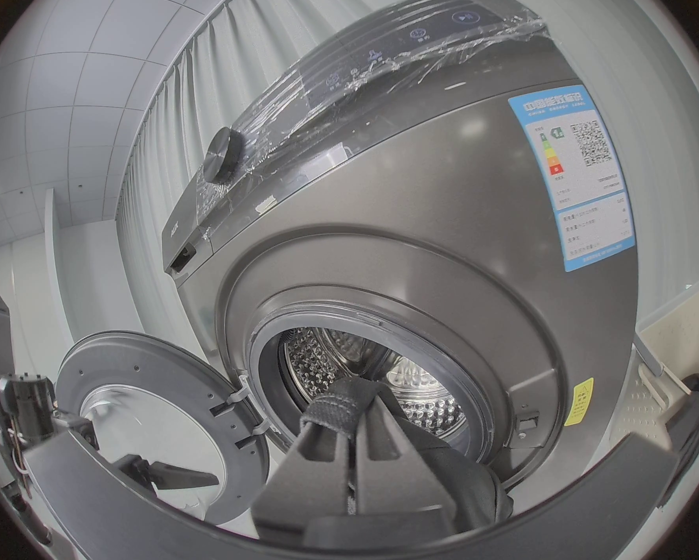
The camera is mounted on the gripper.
the point at (487, 262) camera depth:
0.11 m
the point at (291, 421) z-depth:
0.31 m
the point at (455, 364) compared to the point at (502, 135), nearer:
the point at (502, 135)
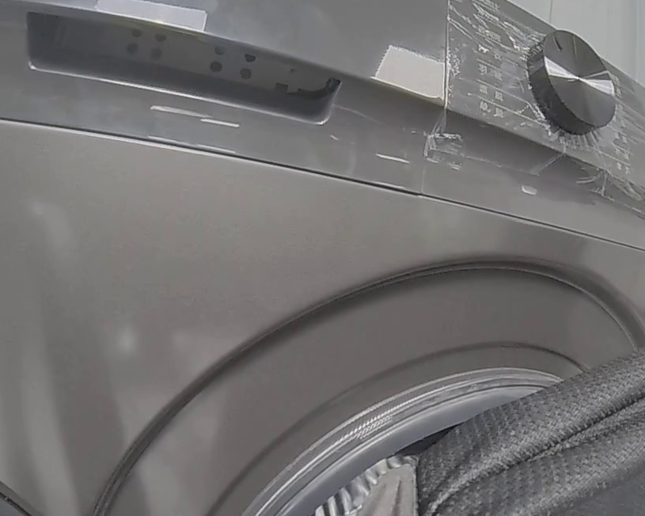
the point at (242, 220) camera depth:
0.17 m
the point at (160, 119) z-depth:
0.15 m
the point at (563, 138) compared to the point at (88, 504), nearer:
the point at (88, 504)
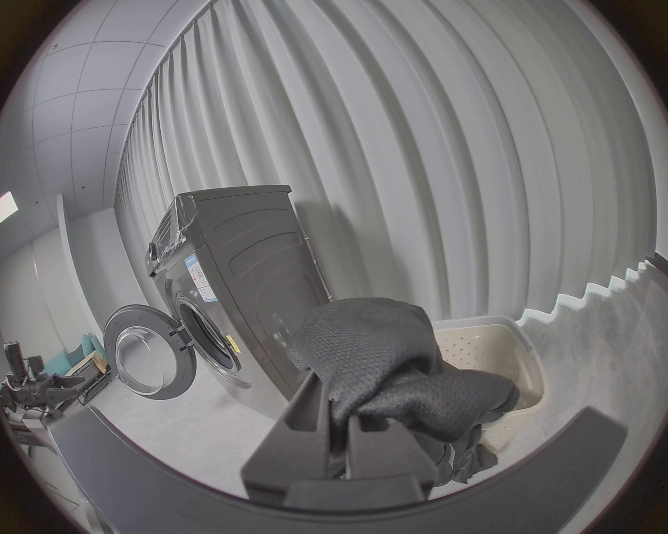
the point at (301, 138) camera depth:
0.72 m
the point at (193, 324) z-depth:
0.61 m
the point at (200, 300) compared to the point at (217, 385), nearer:
the point at (200, 300)
